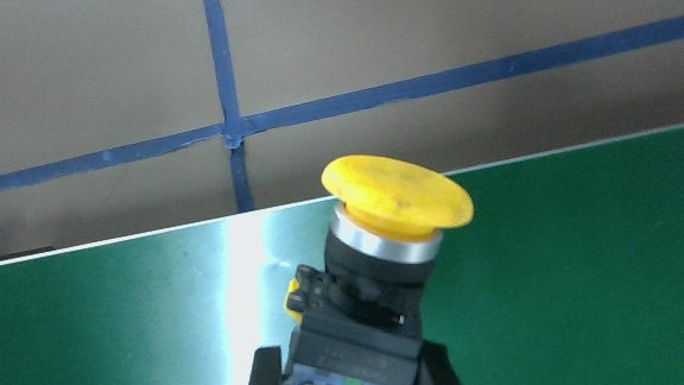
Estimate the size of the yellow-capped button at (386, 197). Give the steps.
Actual size ~ 4.2 cm
Edge pixels: (322, 179), (469, 221)
Size in the image = sqrt((469 - 322)**2 + (221 - 179)**2) = 153 px
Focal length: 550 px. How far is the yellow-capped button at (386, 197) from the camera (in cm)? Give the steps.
Depth = focal length * actual size / size in the image = 550 * 4.2 / 153 = 15.1 cm
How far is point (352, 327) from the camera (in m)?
0.144
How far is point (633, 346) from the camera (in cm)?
18.7
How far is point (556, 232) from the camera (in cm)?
19.3
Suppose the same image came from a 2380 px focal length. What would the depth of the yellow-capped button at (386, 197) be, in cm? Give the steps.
Depth = focal length * actual size / size in the image = 2380 * 4.2 / 153 = 65.3 cm
